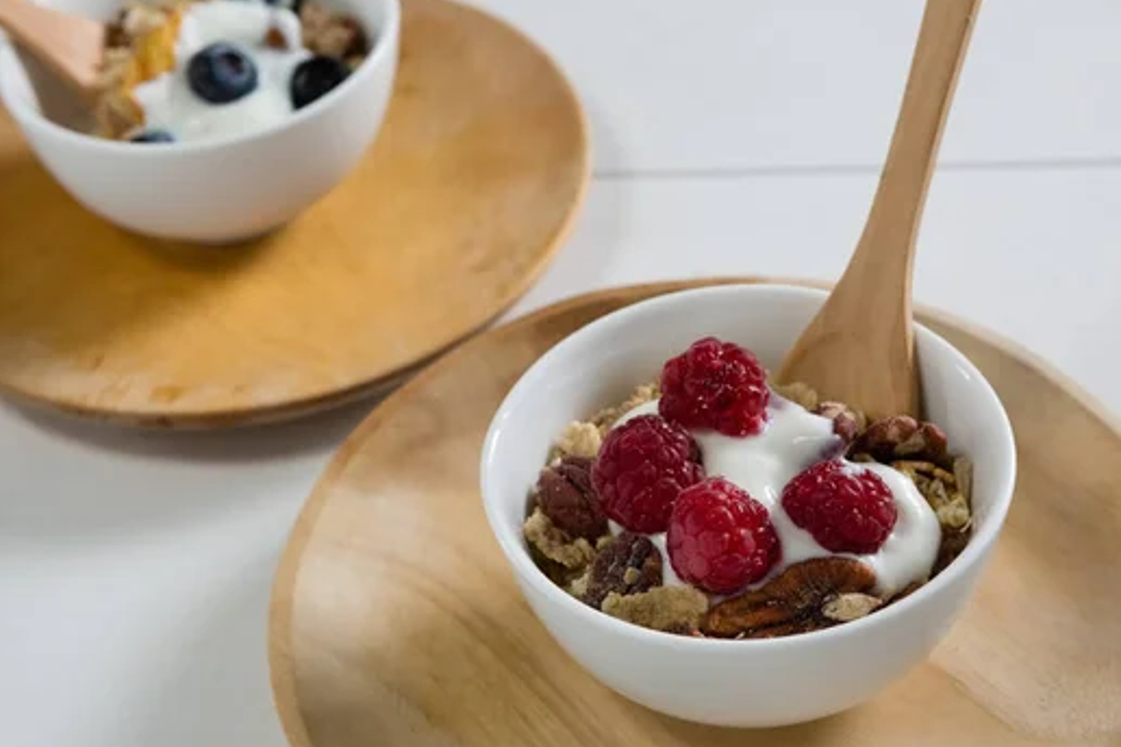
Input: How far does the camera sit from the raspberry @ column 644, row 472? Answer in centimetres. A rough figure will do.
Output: 54 centimetres.
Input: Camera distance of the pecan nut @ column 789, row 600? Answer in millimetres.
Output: 522 millimetres.
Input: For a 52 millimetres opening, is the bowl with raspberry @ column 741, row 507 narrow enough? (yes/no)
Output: No.
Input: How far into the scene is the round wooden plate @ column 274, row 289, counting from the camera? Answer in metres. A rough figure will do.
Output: 0.69 metres.
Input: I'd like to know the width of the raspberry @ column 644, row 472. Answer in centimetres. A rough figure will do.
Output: 2 centimetres.
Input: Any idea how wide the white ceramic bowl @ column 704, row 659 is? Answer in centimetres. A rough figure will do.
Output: 11 centimetres.
